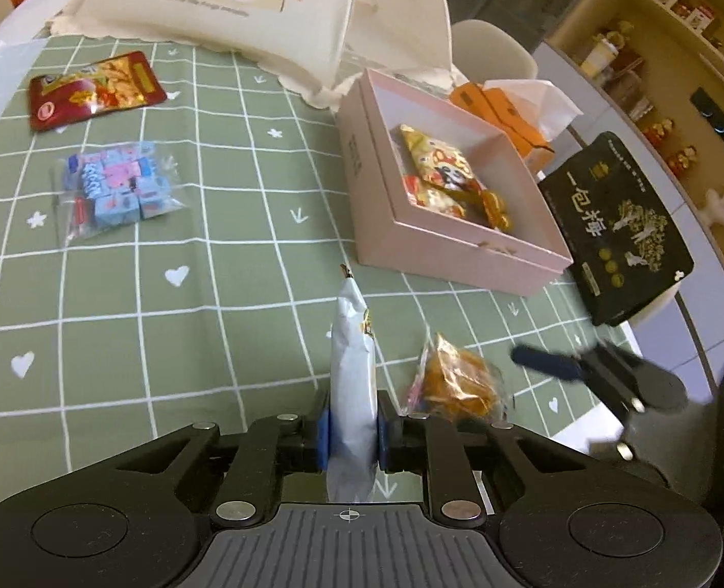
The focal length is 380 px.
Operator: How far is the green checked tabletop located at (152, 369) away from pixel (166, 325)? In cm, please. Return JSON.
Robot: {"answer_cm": 2.7}
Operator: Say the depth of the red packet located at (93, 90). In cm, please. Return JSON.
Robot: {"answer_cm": 23.6}
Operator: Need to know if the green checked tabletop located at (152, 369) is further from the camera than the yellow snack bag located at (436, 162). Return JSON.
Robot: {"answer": false}
